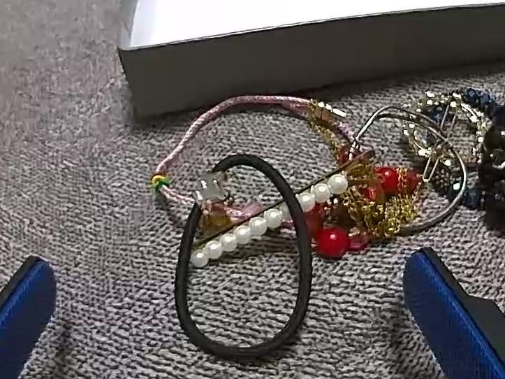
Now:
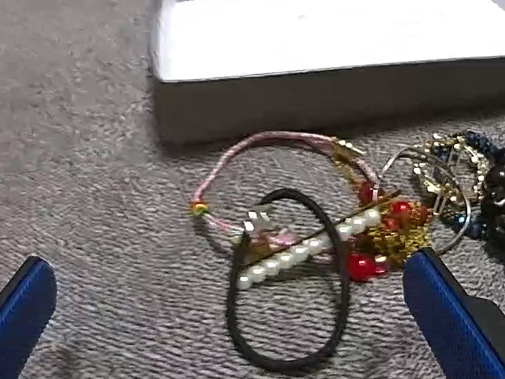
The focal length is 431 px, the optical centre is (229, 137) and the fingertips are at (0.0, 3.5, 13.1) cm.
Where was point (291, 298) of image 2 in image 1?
[250, 277]
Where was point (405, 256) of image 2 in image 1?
[386, 229]
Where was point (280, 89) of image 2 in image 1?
[252, 49]
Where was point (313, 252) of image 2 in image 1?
[274, 224]
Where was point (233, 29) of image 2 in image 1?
out of view
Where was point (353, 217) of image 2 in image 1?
[317, 184]
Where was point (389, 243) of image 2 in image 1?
[366, 214]
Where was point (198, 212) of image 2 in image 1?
[156, 183]
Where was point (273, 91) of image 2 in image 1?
[244, 52]
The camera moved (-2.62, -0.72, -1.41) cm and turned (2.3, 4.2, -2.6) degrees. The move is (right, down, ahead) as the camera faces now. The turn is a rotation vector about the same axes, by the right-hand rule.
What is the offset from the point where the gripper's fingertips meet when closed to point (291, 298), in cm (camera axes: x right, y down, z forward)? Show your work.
Same point in image 1: (250, 277)
Lens distortion: small
Corrected for the turn = (250, 277) rotated by (-2.3, -4.2, 2.6) degrees = (212, 296)
Shift in x = 212 - 291 = -79 px
Pixels from centre = 212 - 229 = -17 px
Depth = (focal length * move right - pixels from centre * move ahead) / shift = (431 * (-2.62) - (-17) * (-1.41)) / (-79) = (-1129.22 - 23.97) / (-79) = -1153.19 / (-79) = 14.6 cm
Right of the camera ~ 2.2 cm
Down from the camera ~ 5.8 cm
Offset = (right, down, depth) - fingertips = (2.2, 5.8, 14.6) - (0.0, 3.5, 13.1) = (2.2, 2.3, 1.5) cm
Would closing now pinch that exact spot? no
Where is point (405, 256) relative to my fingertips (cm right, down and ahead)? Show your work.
Same point in image 1: (386, 229)
Lens distortion: too large to triangulate
Estimated depth ~ 14.8 cm
Right of the camera ~ 6.6 cm
Down from the camera ~ 4.4 cm
Offset = (right, down, depth) - fingertips = (6.6, 4.4, 14.8) - (0.0, 3.5, 13.1) = (6.6, 0.9, 1.7) cm
Would closing now pinch that exact spot? no
